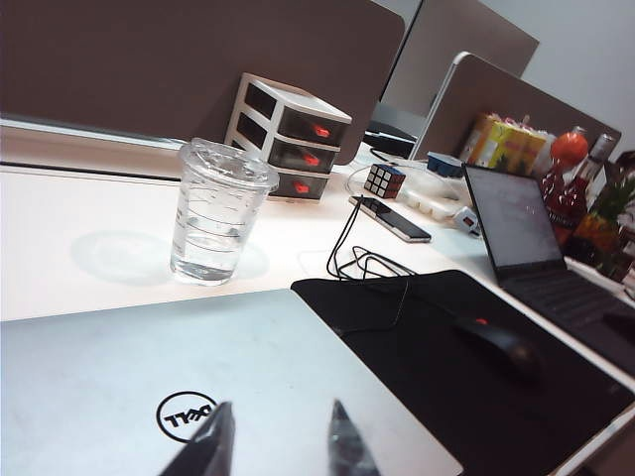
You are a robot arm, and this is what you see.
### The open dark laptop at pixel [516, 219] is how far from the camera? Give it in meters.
The depth is 0.850 m.

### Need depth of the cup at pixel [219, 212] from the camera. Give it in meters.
Estimated at 0.408 m.

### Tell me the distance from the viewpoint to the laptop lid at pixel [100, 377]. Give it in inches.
Maybe 11.1 in.

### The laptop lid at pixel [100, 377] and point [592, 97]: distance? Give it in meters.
~2.070 m

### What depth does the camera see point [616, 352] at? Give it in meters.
0.639 m from the camera.

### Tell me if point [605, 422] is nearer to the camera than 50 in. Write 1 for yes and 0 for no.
1

